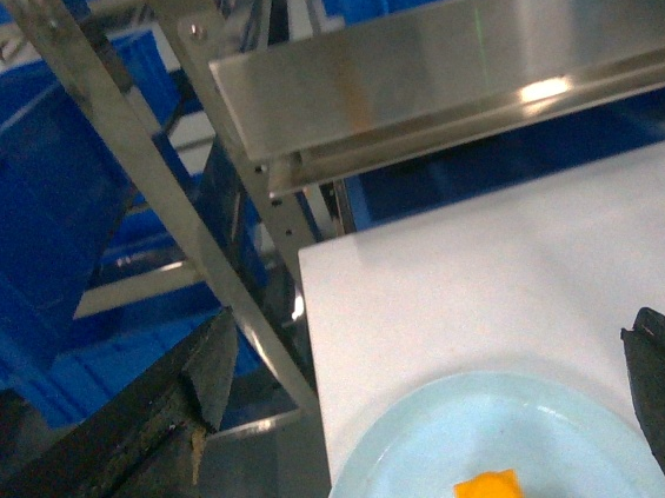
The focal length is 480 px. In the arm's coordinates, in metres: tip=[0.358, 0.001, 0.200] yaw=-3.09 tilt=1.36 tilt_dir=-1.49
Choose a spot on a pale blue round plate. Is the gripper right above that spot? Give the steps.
Pale blue round plate: pixel (413, 439)
Going straight down, the gripper lands: below the picture
Gap right in the picture ~ -0.028 m
Gap up in the picture ~ 0.063 m
Picture right, in the arm's axes = (cos(yaw), sin(yaw)) = (cos(-3.09), sin(-3.09)) = (-0.999, -0.052)
Picture up, in the arm's axes = (-sin(yaw), cos(yaw)) = (0.052, -0.999)
Move = gap right * picture right + gap up * picture up = -0.028 * (-0.999, -0.052) + 0.063 * (0.052, -0.999) = (0.031, -0.061) m
Goal = tip + move = (0.358, 0.001) + (0.031, -0.061) = (0.389, -0.060) m
Length of the move = sqrt(0.031**2 + (-0.061)**2) = 0.068 m
Lined up (within 0.02 m)? 0.068 >= 0.02, so no
